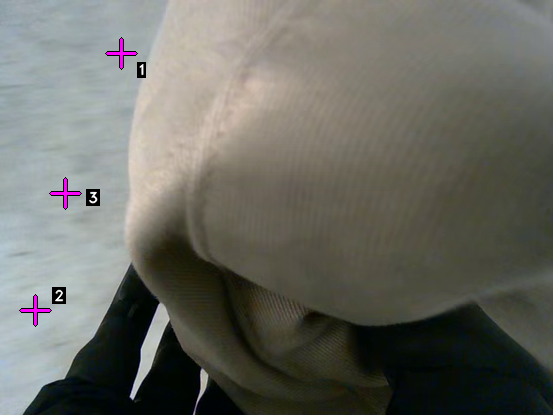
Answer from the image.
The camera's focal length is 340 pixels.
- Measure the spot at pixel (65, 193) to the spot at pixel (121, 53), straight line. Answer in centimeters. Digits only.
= 23.2
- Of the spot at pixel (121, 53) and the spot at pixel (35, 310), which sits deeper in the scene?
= spot at pixel (35, 310)
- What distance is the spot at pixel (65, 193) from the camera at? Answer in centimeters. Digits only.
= 53.2
